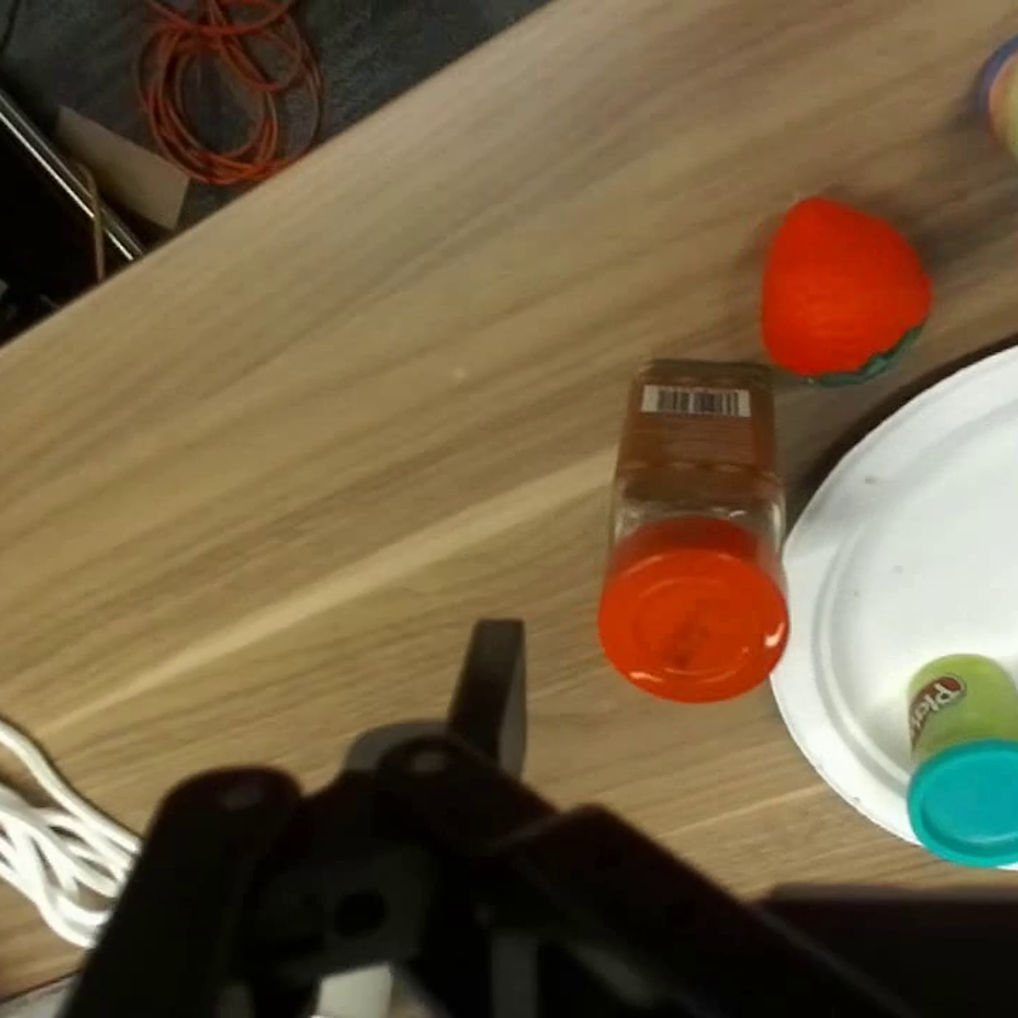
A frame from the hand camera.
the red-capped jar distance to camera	9 inches
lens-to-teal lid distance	13 inches
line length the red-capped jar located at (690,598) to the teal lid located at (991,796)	6 inches
